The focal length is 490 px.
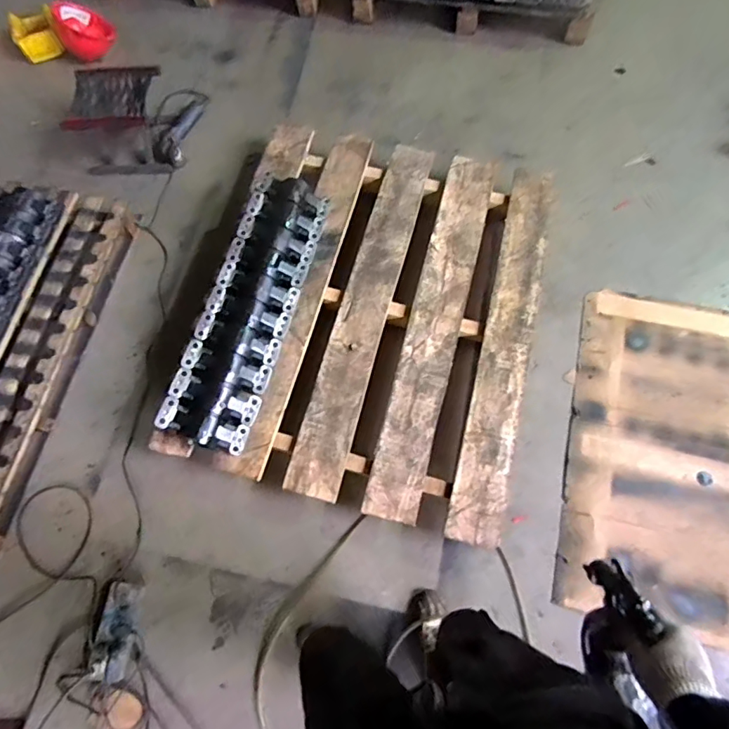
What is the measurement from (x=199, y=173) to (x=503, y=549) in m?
1.566

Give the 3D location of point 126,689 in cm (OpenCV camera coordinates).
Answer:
(-61.7, 84.0, 126.8)

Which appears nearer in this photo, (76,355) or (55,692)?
(55,692)

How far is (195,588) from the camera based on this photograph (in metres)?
1.343

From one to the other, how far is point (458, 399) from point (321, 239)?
0.626 meters

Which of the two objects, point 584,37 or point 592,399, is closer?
point 592,399

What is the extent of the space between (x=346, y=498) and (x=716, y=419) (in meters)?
1.042

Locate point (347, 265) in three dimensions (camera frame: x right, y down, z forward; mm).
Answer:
(-50, -301, 1486)

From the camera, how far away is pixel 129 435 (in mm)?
1483

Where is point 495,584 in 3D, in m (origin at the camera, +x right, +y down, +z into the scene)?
(0.348, 0.585, 1.302)

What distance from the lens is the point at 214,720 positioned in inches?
49.78

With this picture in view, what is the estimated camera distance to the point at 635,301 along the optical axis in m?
1.461

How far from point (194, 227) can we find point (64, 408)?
711 mm

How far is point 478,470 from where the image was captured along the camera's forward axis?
1.276 meters

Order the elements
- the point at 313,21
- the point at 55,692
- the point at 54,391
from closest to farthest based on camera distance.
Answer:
the point at 55,692, the point at 54,391, the point at 313,21

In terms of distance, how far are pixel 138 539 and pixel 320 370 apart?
0.704 m

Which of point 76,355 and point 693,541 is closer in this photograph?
point 693,541

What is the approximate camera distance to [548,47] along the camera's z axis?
1.650m

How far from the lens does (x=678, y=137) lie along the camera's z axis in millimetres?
1571

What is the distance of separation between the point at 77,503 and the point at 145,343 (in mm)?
515

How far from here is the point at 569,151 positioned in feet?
5.233

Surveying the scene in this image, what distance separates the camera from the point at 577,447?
1.365 meters

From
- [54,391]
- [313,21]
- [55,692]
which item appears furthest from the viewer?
[313,21]
